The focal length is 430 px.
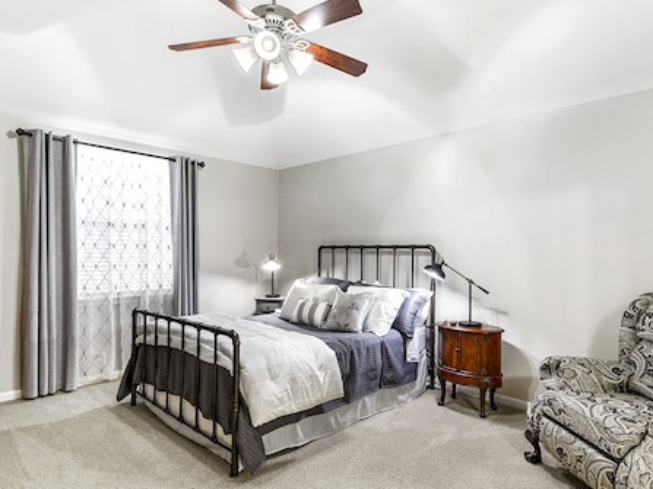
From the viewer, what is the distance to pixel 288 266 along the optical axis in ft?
19.4

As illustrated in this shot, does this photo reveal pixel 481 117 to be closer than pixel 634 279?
No

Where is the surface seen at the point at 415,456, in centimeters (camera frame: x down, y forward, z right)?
(143, 285, 61)

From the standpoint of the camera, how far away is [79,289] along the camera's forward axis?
4.32m

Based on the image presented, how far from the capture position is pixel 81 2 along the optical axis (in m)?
3.12

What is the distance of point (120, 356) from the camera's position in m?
4.58

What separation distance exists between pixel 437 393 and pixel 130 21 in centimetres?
417

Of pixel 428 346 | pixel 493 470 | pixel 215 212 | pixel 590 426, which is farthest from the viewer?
pixel 215 212

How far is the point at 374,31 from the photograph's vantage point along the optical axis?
3347 mm

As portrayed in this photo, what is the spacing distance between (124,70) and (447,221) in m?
3.31

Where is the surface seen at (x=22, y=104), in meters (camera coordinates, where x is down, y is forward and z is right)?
(-1.24, 3.89, -2.68)

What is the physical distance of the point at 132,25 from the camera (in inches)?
136

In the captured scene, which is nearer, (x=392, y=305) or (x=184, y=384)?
(x=184, y=384)

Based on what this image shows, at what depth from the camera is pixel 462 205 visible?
4.13 m

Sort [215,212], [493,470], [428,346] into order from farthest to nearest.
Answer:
[215,212]
[428,346]
[493,470]

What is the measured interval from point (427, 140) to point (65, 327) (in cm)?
401

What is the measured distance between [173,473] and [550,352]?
9.82 ft

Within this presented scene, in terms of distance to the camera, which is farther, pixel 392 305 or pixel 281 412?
pixel 392 305

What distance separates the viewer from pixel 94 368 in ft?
14.4

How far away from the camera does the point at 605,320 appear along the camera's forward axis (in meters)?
3.23

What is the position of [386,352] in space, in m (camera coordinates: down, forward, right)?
(0.92, 3.59, 0.51)

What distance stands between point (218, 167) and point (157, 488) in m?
3.79

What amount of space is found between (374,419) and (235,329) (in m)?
1.35
